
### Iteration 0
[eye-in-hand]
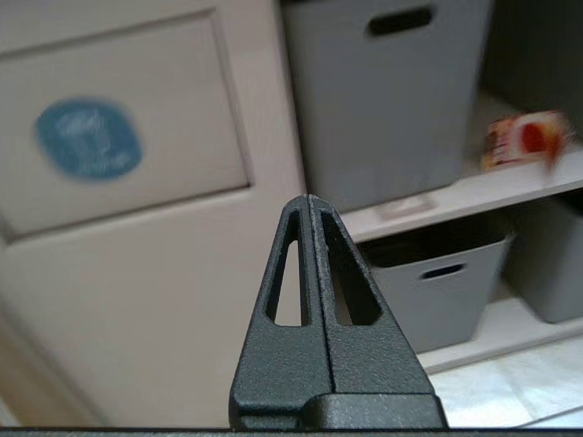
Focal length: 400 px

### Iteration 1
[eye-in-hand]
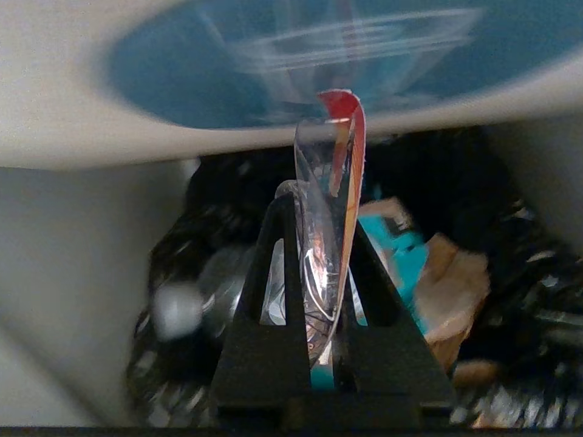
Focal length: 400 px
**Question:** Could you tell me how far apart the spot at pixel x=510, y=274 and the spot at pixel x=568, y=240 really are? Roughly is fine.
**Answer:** 7 centimeters

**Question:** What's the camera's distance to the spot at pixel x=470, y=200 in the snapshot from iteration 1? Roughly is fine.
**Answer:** 31 centimeters

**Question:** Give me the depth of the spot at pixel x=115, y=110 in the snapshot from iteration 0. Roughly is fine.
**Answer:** 39 centimeters

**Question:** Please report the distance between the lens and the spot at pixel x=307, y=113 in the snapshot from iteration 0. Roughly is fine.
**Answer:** 50 centimeters

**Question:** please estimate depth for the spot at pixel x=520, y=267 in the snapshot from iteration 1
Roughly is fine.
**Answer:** 27 centimeters

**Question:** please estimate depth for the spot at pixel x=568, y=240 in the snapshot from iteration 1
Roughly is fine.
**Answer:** 30 centimeters

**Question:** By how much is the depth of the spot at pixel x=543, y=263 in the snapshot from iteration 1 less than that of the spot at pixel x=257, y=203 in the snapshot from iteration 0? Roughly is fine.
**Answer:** 23 centimeters

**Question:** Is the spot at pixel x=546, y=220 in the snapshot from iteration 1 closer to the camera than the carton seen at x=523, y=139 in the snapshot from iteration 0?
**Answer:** yes

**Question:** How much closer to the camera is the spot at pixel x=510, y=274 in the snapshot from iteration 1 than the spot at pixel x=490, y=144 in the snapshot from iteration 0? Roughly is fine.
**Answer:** 37 centimeters

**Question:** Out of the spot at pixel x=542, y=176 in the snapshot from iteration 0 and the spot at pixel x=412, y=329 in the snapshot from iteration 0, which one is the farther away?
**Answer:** the spot at pixel x=412, y=329 in the snapshot from iteration 0

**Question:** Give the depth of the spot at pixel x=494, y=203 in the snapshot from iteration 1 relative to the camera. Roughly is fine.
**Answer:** 30 centimeters

